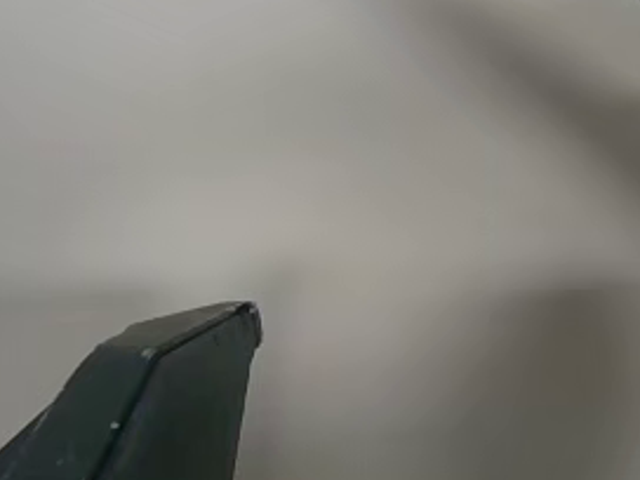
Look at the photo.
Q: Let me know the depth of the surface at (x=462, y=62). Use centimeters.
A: 13.0
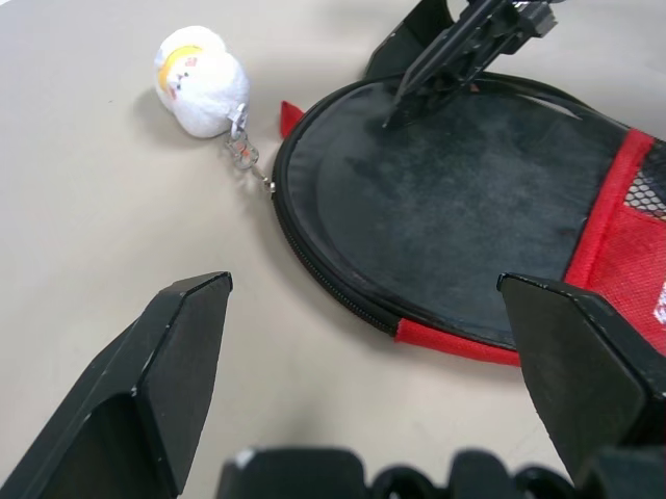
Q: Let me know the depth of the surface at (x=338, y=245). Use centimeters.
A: 18.7
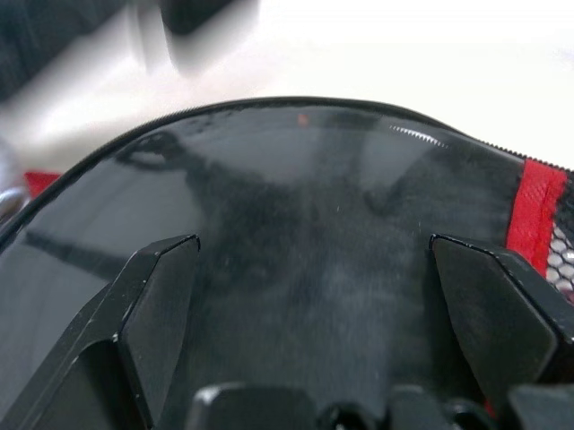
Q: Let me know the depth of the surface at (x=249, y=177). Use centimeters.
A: 13.0
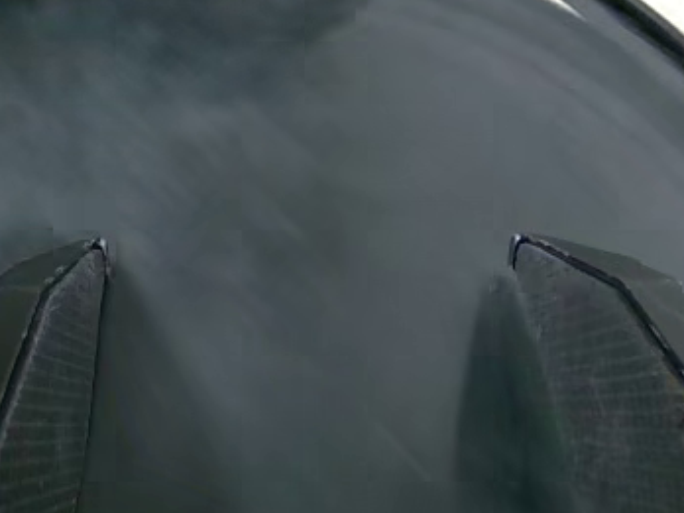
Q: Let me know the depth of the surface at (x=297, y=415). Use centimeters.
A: 10.2
